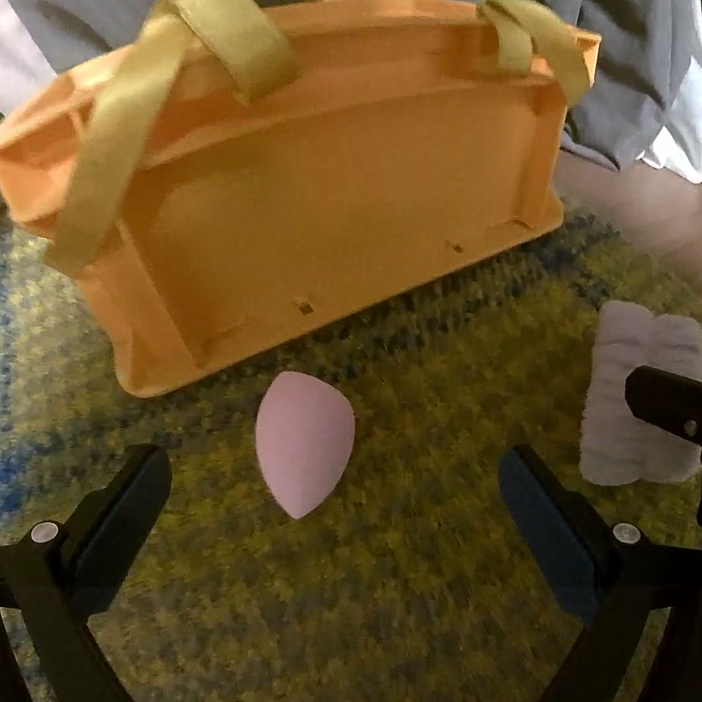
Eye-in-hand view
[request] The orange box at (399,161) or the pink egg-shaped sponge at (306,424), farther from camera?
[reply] The orange box
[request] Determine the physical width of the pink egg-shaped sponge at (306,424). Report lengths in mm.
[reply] Roughly 36 millimeters
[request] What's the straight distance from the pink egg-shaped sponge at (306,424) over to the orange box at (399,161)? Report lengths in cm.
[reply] Roughly 11.5 centimeters
